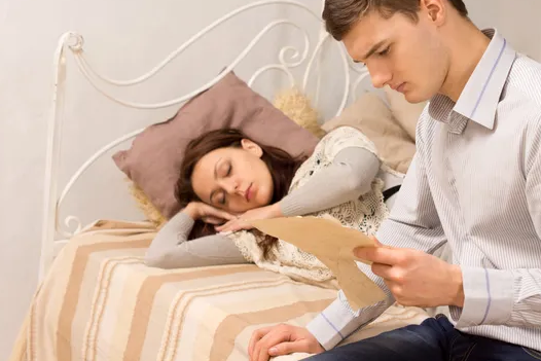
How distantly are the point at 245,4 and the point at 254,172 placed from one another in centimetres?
77

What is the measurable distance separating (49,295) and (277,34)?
116 cm

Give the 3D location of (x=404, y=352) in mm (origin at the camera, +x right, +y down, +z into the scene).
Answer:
(209, 267, 1190)

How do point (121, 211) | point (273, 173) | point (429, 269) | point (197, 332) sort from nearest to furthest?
point (429, 269), point (197, 332), point (273, 173), point (121, 211)

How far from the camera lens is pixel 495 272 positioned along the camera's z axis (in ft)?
3.29

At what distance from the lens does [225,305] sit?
155cm

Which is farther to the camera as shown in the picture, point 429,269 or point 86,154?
point 86,154

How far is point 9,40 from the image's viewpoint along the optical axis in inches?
87.1

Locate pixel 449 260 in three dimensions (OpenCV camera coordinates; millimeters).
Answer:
(373, 167, 1590)

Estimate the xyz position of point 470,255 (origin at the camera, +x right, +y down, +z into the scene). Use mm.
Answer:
(304, 114, 1160)

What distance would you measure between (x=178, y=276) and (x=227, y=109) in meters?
0.66

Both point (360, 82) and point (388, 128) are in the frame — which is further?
point (360, 82)

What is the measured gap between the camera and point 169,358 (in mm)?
1582

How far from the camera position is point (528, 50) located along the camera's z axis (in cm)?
305

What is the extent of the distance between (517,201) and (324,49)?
65.6 inches

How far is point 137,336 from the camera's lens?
1.69 m

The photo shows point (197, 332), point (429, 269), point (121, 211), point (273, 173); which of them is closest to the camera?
point (429, 269)

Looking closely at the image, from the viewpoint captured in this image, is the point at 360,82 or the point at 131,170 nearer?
the point at 131,170

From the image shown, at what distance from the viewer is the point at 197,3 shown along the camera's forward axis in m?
2.46

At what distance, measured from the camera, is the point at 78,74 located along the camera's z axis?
2325 mm

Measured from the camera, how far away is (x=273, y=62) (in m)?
2.62

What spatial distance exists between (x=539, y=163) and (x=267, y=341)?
0.53m

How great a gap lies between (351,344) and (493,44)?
0.51m
